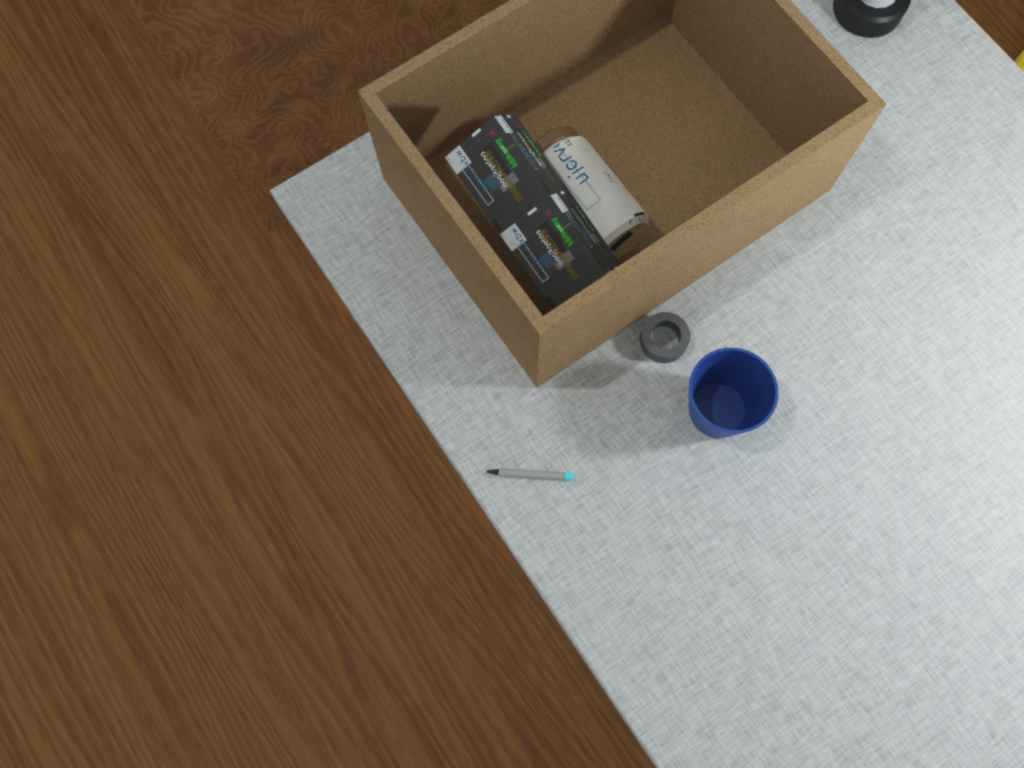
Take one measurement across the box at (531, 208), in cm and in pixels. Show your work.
True span: about 8.2 cm
Edges: (498, 232), (564, 185)
Apparent span = sqrt((564 - 498)^2 + (232 - 185)^2) = 81 px
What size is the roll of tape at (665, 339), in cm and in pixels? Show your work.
True span: about 5.4 cm
Edges: (665, 312), (665, 362)
Apparent span = 362 - 312 = 50 px
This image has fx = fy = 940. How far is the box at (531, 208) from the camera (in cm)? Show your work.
Depth = focal length * true span / apparent span = 940 * 8.2 / 81 = 95.2 cm
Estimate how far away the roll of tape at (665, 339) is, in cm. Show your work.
Depth = focal length * true span / apparent span = 940 * 5.4 / 50 = 101.5 cm
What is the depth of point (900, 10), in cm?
106.9
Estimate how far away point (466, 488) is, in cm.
166.5
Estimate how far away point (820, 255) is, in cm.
102.3
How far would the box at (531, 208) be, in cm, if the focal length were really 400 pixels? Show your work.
Depth = focal length * true span / apparent span = 400 * 8.2 / 81 = 40.5 cm
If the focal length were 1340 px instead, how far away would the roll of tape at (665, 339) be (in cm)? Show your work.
Depth = focal length * true span / apparent span = 1340 * 5.4 / 50 = 144.7 cm
